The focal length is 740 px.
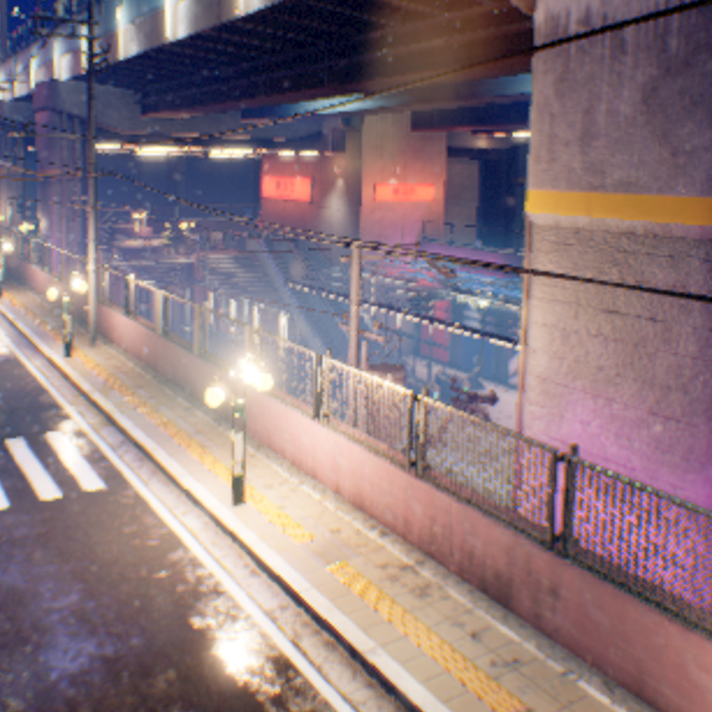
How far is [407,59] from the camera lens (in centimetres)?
1839

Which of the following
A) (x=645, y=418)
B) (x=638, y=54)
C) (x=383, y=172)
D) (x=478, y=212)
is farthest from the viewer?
(x=478, y=212)

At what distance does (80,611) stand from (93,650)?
84cm

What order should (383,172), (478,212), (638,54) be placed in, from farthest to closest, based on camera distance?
(478,212) → (383,172) → (638,54)

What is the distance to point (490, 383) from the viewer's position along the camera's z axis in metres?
41.6

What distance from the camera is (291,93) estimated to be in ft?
76.9

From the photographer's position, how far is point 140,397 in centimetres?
1722

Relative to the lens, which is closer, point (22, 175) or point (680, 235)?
point (680, 235)

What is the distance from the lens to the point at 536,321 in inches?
427

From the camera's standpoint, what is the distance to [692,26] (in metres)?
8.22

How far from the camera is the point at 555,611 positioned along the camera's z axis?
911 cm

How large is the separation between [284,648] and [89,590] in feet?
9.24

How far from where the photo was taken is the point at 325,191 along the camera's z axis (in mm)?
45503

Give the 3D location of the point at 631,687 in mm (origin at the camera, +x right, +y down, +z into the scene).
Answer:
(2794, 3292, 8408)

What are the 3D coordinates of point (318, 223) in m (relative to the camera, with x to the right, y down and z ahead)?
(-2.43, -8.67, 46.63)

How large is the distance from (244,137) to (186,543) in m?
30.6

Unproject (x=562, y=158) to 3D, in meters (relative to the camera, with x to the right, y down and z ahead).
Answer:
(2.79, -2.73, 9.95)

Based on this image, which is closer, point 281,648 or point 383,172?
point 281,648

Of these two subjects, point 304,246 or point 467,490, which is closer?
point 467,490

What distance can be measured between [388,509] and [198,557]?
284cm

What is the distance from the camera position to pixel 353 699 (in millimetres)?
8449

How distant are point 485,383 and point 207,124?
66.9 feet

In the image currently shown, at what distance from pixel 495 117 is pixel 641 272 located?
31.2 m
